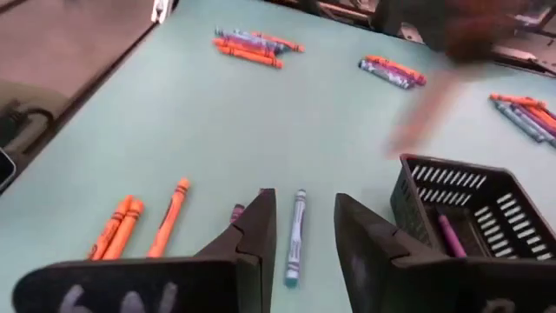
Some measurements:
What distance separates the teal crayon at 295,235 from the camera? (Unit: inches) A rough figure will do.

9 in.

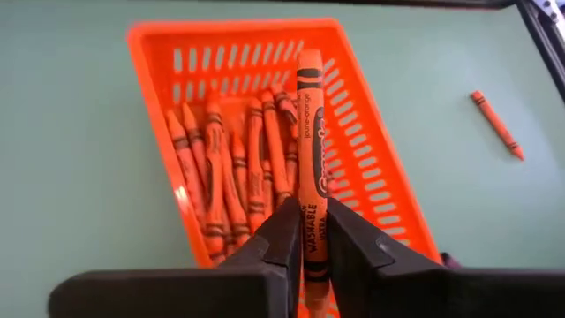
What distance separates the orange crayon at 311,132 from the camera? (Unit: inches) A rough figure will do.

3 in.

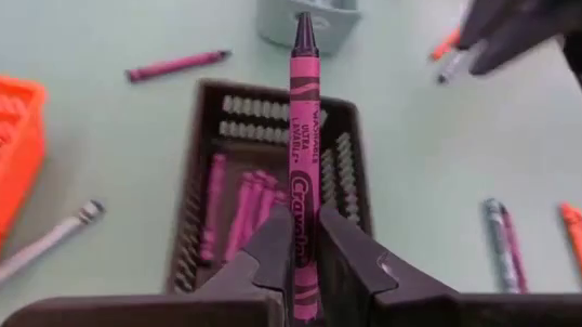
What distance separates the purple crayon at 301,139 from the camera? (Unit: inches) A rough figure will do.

4 in.

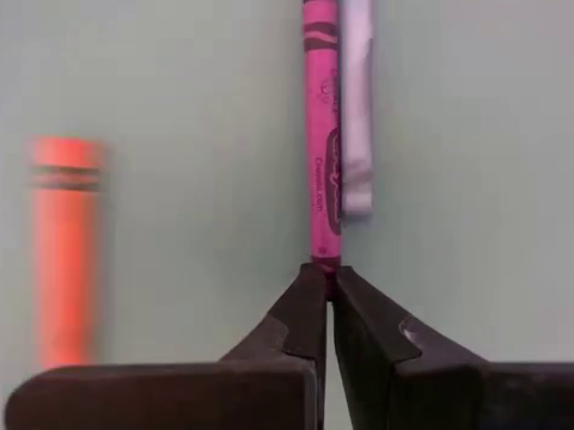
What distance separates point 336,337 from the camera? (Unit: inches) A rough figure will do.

4 in.

